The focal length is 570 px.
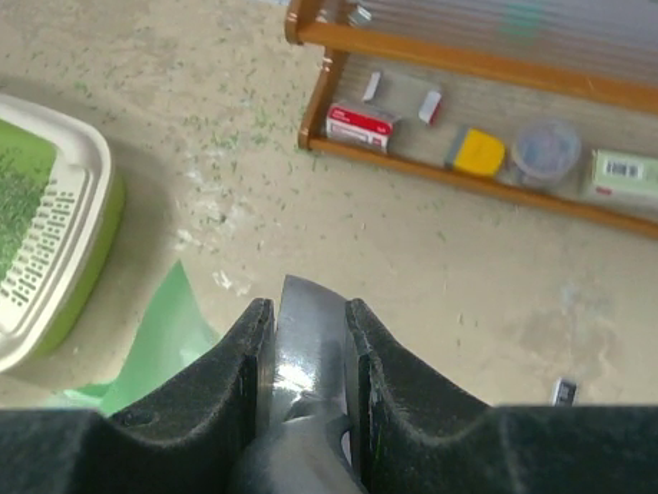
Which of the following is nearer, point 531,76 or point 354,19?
point 531,76

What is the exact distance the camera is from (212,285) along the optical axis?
605 millimetres

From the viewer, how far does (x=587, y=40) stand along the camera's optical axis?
0.463 m

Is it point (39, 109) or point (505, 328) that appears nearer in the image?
point (505, 328)

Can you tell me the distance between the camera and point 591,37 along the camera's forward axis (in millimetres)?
463

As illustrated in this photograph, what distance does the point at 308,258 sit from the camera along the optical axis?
0.596m

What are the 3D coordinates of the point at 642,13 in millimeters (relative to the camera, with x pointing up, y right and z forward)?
(189, 254, 459)

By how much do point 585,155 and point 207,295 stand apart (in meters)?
0.417

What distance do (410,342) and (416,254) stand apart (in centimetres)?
9.0

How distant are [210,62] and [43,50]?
24.4cm

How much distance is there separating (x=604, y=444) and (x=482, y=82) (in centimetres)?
63.5

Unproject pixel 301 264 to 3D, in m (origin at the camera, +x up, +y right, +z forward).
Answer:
(-0.018, -0.029, 0.596)

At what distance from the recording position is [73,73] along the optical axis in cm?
71.8

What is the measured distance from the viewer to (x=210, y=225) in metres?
0.626

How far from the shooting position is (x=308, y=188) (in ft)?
2.030

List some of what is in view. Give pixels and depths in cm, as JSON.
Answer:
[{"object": "litter box", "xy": [75, 155], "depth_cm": 56.0}]

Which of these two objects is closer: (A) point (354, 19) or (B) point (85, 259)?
(A) point (354, 19)

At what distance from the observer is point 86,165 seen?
22.03 inches
